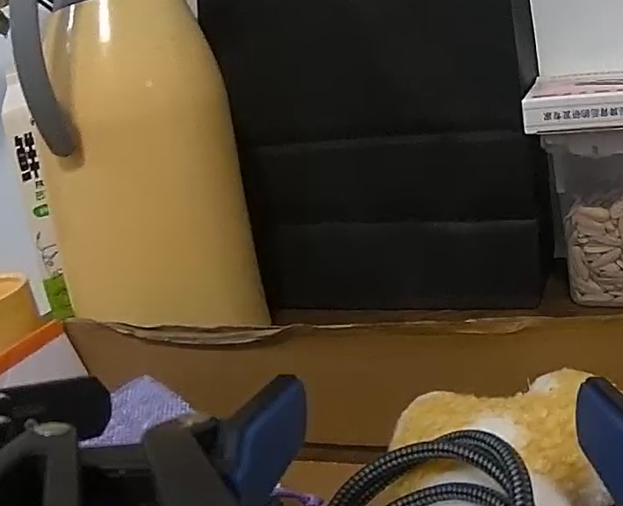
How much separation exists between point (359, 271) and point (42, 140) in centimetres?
24.8

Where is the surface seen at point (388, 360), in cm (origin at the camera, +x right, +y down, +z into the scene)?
(3.2, 4.5, 27.2)

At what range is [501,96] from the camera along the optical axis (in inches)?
15.95

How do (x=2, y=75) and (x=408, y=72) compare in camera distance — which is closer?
(x=408, y=72)

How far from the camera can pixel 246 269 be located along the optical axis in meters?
0.45

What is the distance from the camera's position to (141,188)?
390mm

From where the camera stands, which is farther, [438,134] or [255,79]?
[255,79]

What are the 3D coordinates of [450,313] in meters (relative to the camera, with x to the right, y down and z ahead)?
(0.098, 0.043, 0.458)

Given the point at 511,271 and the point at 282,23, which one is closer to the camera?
the point at 511,271

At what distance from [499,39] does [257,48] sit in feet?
0.63

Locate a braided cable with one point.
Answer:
(443, 488)

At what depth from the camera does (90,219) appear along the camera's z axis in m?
0.40

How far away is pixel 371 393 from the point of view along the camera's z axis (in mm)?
280

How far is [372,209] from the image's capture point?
1.560 ft

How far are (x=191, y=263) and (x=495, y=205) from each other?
0.673 ft

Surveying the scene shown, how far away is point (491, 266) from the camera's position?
44.1cm

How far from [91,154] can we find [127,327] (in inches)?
4.51

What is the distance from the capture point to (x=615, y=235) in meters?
0.39
